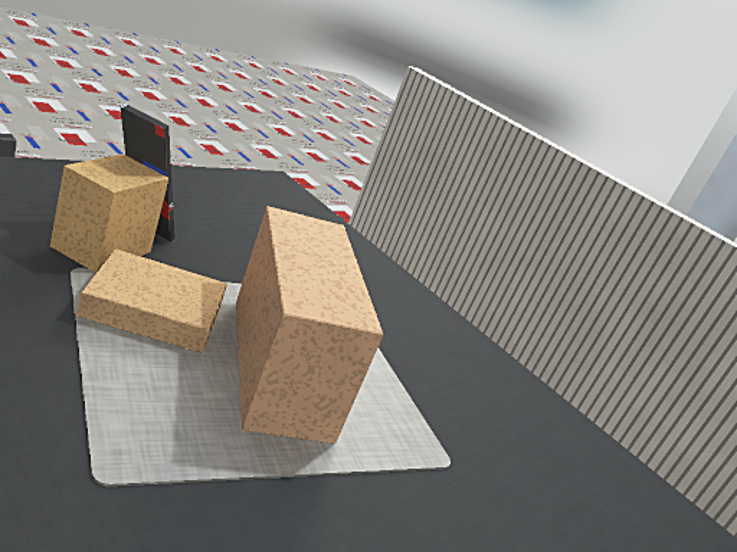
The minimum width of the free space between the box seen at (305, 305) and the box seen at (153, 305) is 1.3 cm.
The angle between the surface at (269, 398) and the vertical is 0°.
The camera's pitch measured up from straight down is 65°.
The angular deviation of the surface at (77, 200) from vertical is 0°.
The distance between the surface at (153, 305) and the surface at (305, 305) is 14.2 cm.
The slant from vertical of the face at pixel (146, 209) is 0°.
